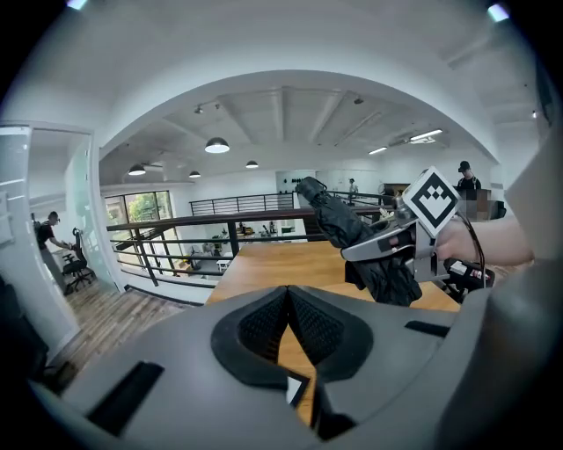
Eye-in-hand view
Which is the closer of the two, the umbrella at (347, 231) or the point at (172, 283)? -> the umbrella at (347, 231)
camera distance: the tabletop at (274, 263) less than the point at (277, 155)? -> yep
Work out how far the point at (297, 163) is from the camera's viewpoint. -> roughly 21.4 feet
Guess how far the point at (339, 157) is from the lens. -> roughly 21.0 feet
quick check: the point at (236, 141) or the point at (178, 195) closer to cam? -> the point at (236, 141)
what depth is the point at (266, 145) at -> roughly 20.1 feet
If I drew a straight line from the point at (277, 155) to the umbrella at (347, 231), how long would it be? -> roughly 23.1 feet
